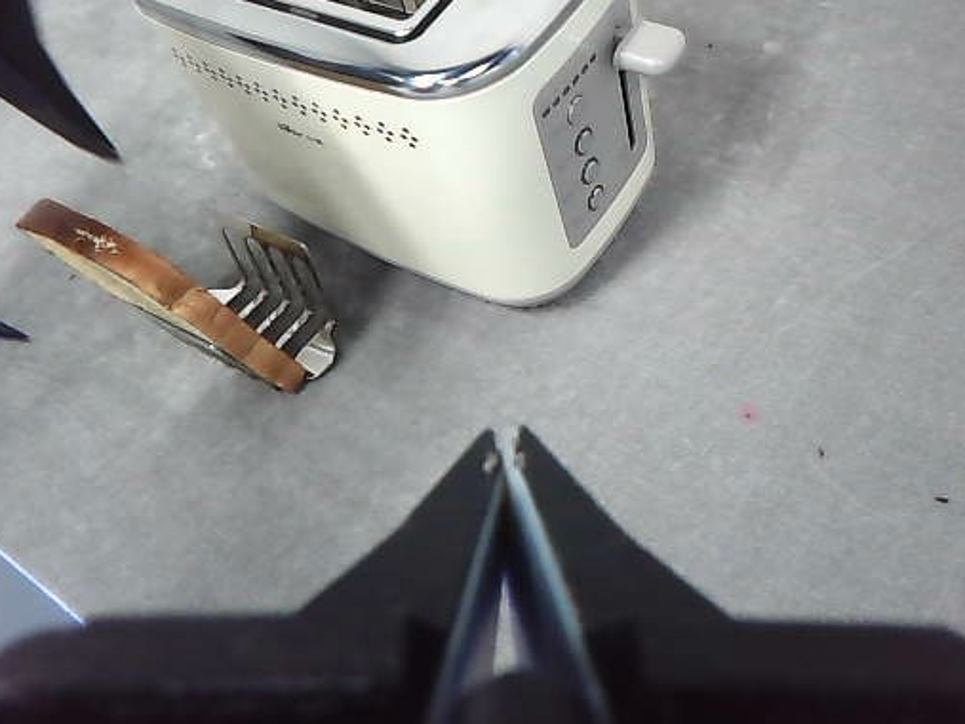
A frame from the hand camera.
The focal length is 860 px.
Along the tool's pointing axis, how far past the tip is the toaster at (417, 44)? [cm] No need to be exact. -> ~26 cm
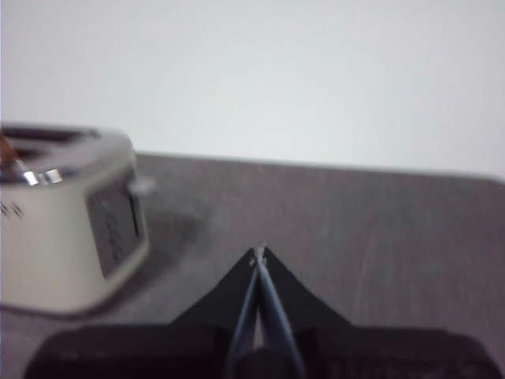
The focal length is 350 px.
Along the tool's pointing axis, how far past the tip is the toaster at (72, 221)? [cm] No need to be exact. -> ~20 cm
